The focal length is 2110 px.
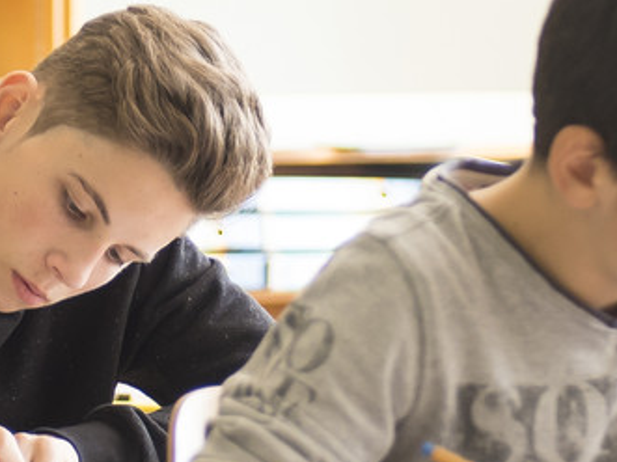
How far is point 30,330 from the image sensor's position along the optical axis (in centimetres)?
197

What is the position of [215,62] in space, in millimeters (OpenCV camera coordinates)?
(-81, -147, 1835)

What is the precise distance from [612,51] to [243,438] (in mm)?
261

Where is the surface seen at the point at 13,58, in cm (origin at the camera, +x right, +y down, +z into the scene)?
(-62, -36, 440)

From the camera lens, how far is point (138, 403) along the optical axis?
7.57 ft

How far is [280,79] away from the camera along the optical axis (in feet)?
15.5

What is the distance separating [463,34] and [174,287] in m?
2.89

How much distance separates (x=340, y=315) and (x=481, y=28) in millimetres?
3881

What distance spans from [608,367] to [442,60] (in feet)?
12.4

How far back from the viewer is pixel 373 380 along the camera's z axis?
999 millimetres

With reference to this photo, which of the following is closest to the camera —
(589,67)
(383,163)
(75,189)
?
(589,67)

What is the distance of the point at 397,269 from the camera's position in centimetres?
104

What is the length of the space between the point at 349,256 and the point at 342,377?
0.30ft

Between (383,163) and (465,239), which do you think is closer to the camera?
(465,239)

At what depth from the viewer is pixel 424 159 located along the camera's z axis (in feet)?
14.7

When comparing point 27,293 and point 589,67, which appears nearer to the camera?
point 589,67

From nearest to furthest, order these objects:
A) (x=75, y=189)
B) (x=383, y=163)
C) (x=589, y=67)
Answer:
(x=589, y=67), (x=75, y=189), (x=383, y=163)

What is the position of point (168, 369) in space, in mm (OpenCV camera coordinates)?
(-135, 134, 2030)

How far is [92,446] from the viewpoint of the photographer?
5.83 feet

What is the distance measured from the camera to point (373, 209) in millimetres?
4262

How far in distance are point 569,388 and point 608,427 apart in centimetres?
4

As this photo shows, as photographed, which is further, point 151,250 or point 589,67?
point 151,250

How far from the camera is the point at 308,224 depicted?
421cm
